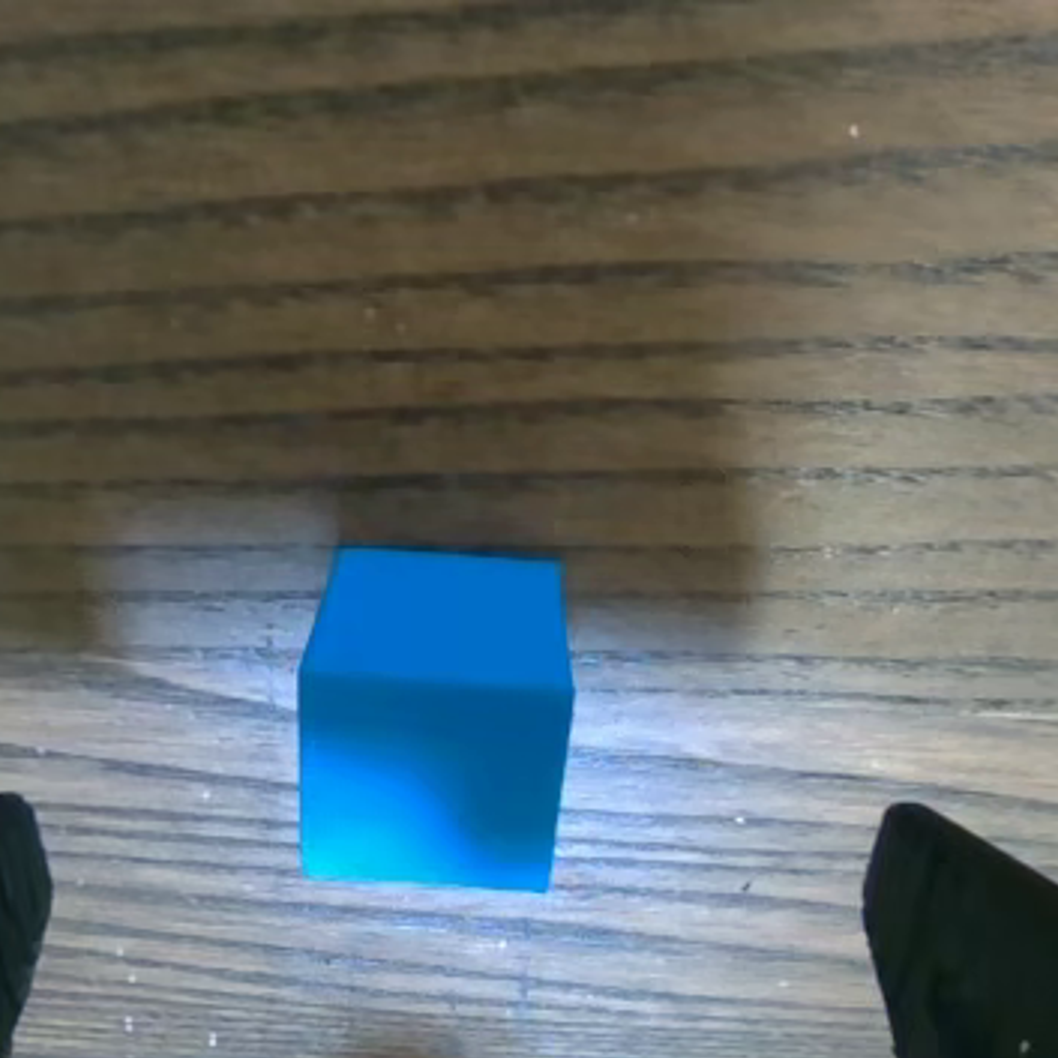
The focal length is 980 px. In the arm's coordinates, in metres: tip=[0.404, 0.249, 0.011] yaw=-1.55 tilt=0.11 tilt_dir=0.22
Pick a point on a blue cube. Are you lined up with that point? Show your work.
Blue cube: at (436, 720)
Where the gripper would land: (457, 850)
Error right in the image ≈ -0.003 m
Error up in the image ≈ 0.016 m
Image right, in the arm's axes = (cos(yaw), sin(yaw)) = (cos(-1.55), sin(-1.55)) = (0.021, -1.000)
Image up, in the arm's axes = (-sin(yaw), cos(yaw)) = (1.000, 0.021)
Move = error right × image right + error up × image up = -0.003 × (0.021, -1.000) + 0.016 × (1.000, 0.021) = (0.016, 0.003) m
New position = tip + move = (0.404, 0.249) + (0.016, 0.003) = (0.420, 0.252) m
Distance to move = √(0.016² + 0.003²) = 0.016 m
Lined up (within 0.02 m)? 0.016 < 0.02, so yes
